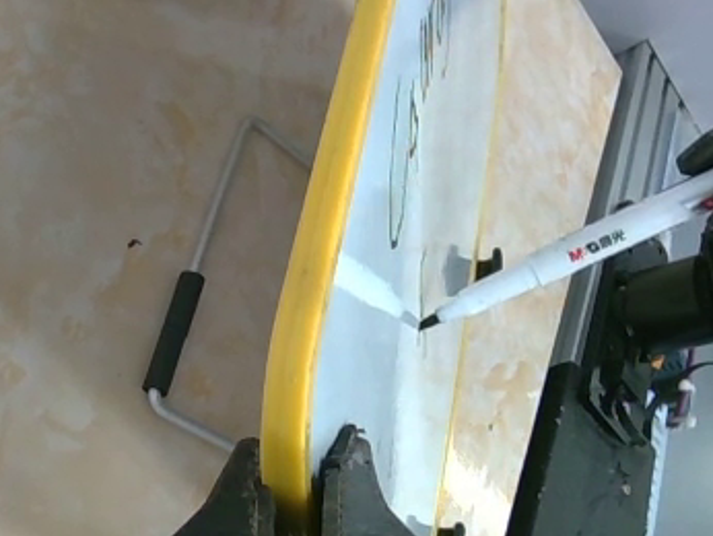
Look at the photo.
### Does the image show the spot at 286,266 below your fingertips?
No.

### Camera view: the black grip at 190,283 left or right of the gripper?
Aligning the TCP with the black grip at 190,283 requires a shift to the left.

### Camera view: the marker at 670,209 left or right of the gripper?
Aligning the TCP with the marker at 670,209 requires a shift to the right.

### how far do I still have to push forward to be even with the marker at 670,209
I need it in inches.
The gripper's remaining advance to be level with the marker at 670,209 is 3.4 in.

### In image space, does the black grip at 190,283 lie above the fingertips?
Yes.

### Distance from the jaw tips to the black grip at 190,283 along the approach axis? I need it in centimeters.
In the pointing direction, the distance still to close between the jaws and the black grip at 190,283 is 14.1 cm.

